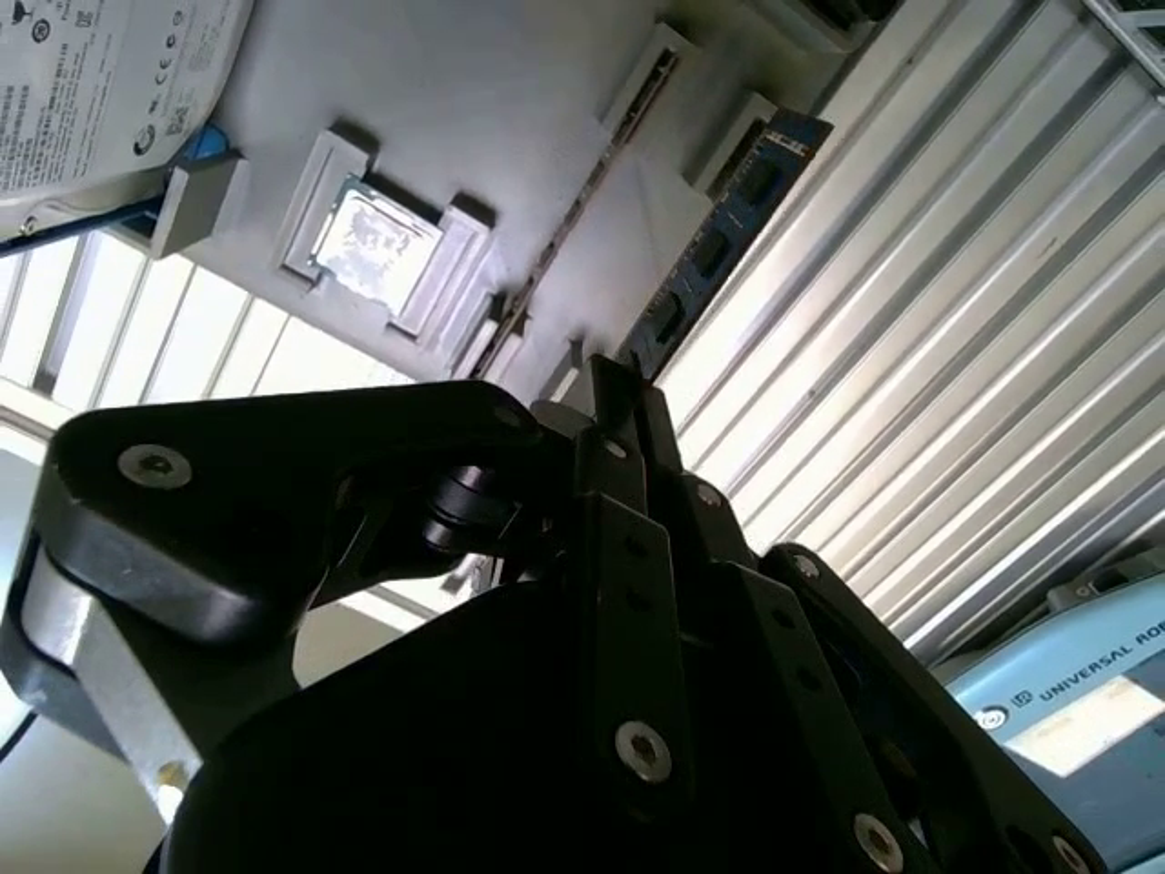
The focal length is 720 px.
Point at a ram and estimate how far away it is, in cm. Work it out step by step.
Pixel: (730, 228)
Opposite edges: (639, 365), (806, 115)
Size in pixels = √((806 - 639)² + (365 - 115)²) = 301 px
Actual size ≈ 5.8 cm
Depth = focal length · actual size / size in pixels = 720 · 5.8 / 301 = 13.9 cm
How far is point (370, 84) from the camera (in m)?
0.240
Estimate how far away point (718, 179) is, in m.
0.239
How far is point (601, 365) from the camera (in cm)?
15.4
